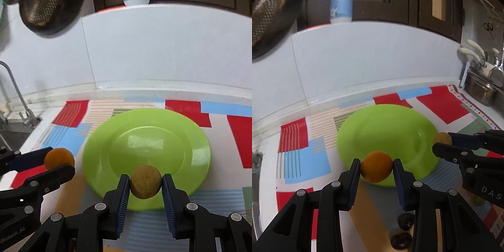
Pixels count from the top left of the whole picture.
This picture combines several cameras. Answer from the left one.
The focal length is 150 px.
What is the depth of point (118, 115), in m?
0.315
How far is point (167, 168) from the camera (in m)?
0.234
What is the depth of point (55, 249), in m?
0.042
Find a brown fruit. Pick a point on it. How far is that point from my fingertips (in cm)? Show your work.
Where the fingertips would meet: at (146, 179), depth: about 12.9 cm
Brown fruit: at (146, 181), depth: about 11.1 cm
Ahead = object depth - fingertip depth = 11.1 - 12.9 = -1.8 cm
Right of the fingertips: about -0.1 cm
Down from the fingertips: about -0.3 cm
Distance = sqrt(ahead^2 + right^2 + down^2) = sqrt((-1.8)^2 + (-0.1)^2 + (-0.3)^2) = 1.8 cm
